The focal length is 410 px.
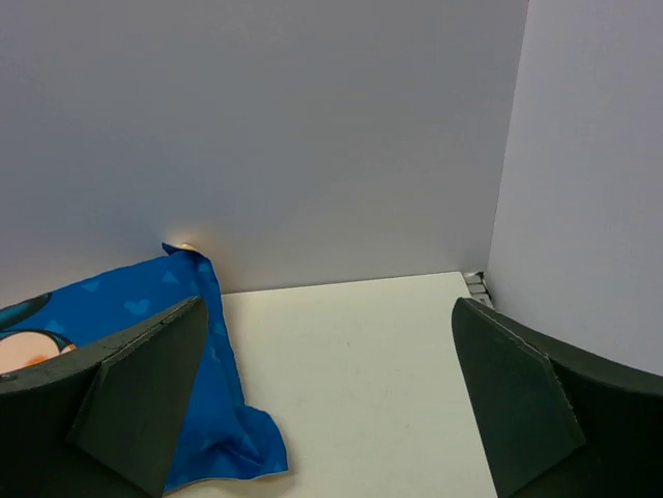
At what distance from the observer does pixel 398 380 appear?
687mm

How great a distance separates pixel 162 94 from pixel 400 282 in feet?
1.885

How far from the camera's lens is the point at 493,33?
23.68 inches

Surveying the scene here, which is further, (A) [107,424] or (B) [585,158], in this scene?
(B) [585,158]

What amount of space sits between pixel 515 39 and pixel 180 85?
51.9 cm

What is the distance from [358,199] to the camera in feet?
2.533

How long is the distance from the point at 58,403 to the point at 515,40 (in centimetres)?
71.4

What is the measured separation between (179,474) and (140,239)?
45.3 centimetres

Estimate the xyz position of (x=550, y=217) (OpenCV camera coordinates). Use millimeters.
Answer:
(324, -44, 593)

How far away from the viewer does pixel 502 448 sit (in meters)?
0.103

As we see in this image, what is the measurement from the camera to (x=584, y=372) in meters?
0.075

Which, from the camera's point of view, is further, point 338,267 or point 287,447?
point 338,267

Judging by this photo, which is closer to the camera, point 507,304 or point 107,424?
point 107,424

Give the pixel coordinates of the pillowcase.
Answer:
[197,394]

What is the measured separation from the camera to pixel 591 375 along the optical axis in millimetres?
74

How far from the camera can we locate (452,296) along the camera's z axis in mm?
829

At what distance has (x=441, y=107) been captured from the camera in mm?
668

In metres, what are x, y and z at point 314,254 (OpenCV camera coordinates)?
(-0.031, 0.015, 0.848)
